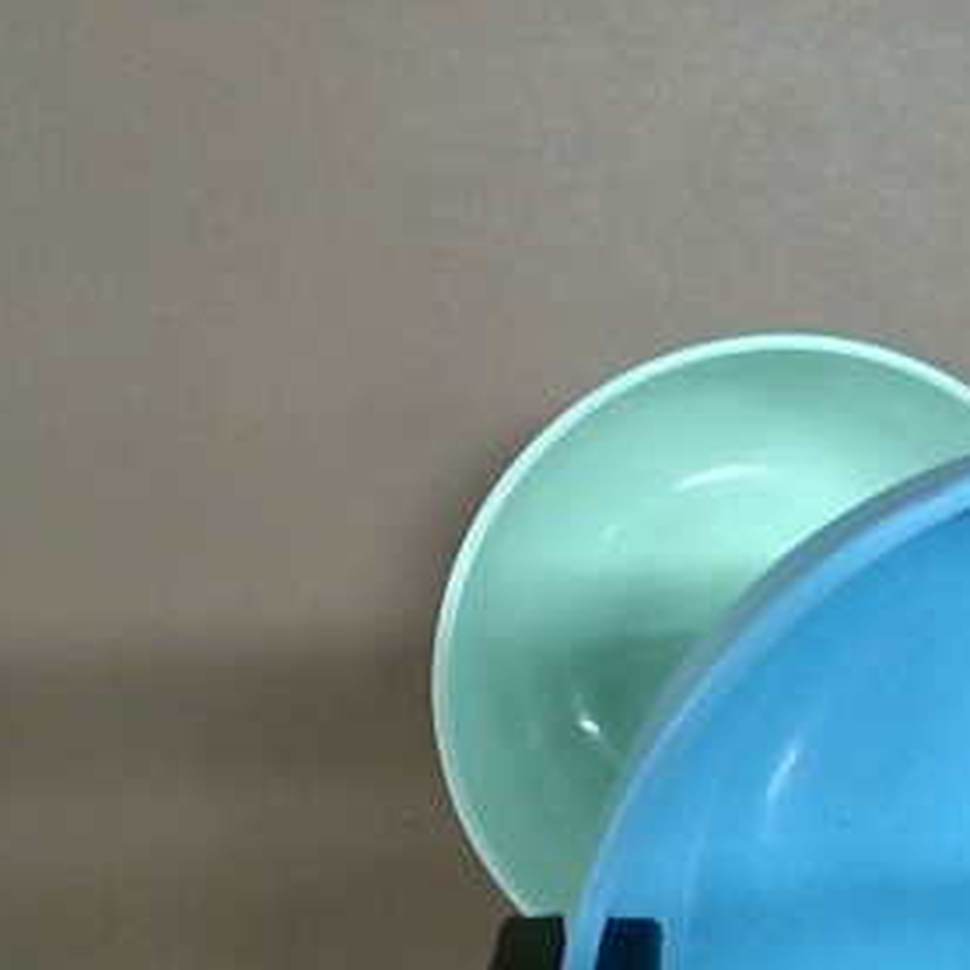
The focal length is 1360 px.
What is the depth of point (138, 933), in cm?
30.9
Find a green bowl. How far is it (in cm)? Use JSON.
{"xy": [691, 470], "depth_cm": 28.9}
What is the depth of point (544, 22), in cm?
29.7
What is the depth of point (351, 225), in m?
0.297
